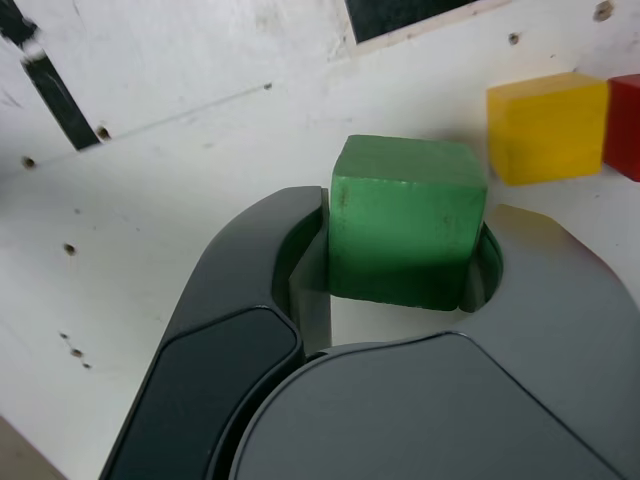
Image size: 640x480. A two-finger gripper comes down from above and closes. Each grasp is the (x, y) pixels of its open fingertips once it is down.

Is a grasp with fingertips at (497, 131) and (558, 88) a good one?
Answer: No

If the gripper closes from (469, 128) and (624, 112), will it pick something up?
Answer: No

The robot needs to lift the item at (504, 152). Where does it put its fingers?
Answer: [[520, 195], [547, 36]]

